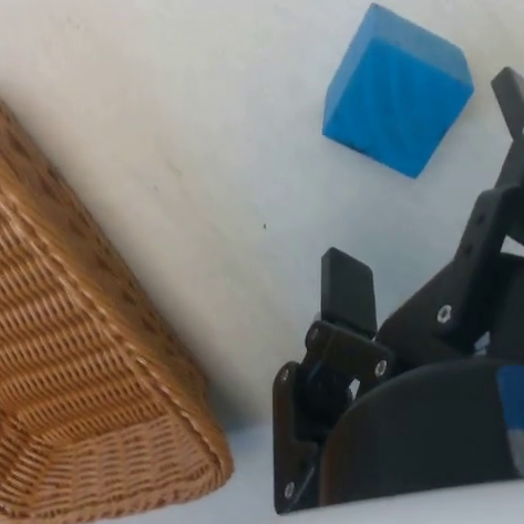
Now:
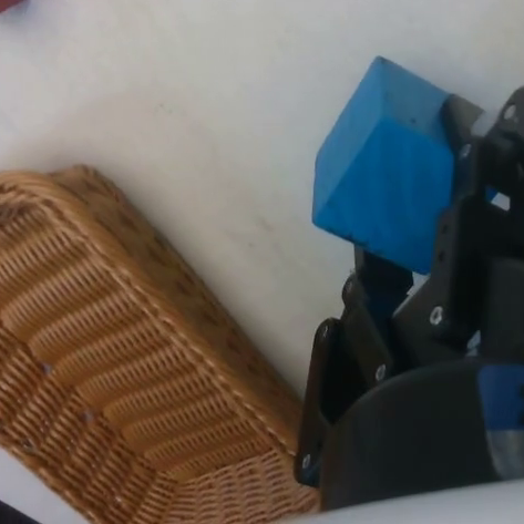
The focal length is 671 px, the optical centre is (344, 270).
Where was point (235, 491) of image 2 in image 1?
[118, 458]
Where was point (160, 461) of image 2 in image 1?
[35, 424]
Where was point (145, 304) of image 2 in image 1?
[33, 238]
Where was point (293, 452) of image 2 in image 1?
[187, 415]
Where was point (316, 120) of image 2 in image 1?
[240, 55]
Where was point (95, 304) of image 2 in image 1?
out of view
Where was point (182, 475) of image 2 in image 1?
[59, 441]
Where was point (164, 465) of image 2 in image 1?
[39, 429]
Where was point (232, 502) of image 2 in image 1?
[113, 470]
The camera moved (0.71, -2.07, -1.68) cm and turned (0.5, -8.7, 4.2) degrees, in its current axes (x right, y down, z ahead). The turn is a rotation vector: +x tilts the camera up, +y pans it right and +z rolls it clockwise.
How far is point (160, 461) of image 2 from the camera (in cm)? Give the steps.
Same point in image 1: (35, 424)
Lens distortion: small
Corrected for the turn = (35, 424) rotated by (-0.5, 8.7, -4.2) degrees = (162, 439)
Shift in y = 439 - 461 = -22 px
Pixels from centre = 439 - 270 = 169 px
Depth = (focal length * move down - pixels from centre * move ahead) / shift = (671 * (-2.07) - 169 * (-1.68)) / (-22) = (-1388.97 - (-283.92)) / (-22) = -1105.05 / (-22) = 50.2 cm
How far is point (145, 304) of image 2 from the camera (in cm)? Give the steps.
Same point in image 1: (33, 238)
Lens distortion: small
Corrected for the turn = (33, 238) rotated by (-0.5, 8.7, -4.2) degrees = (148, 263)
Shift in y = 263 - 304 = -41 px
Pixels from centre = 263 - 270 = -7 px
Depth = (focal length * move down - pixels from centre * move ahead) / shift = (671 * (-2.07) - (-7) * (-1.68)) / (-41) = (-1388.97 - 11.76) / (-41) = -1400.73 / (-41) = 34.2 cm
